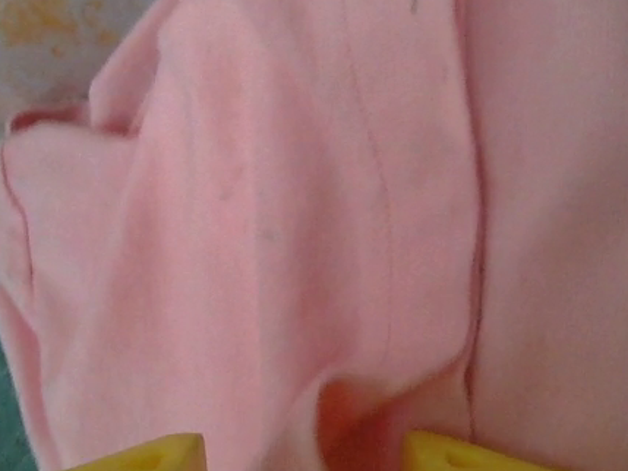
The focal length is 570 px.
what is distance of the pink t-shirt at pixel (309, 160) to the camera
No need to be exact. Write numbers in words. One hundred millimetres.
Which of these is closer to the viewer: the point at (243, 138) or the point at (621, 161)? The point at (621, 161).
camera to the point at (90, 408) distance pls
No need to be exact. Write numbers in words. One hundred forty-six millimetres.
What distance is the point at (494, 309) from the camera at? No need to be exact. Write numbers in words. Eighty-three millimetres.
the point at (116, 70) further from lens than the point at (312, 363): Yes.
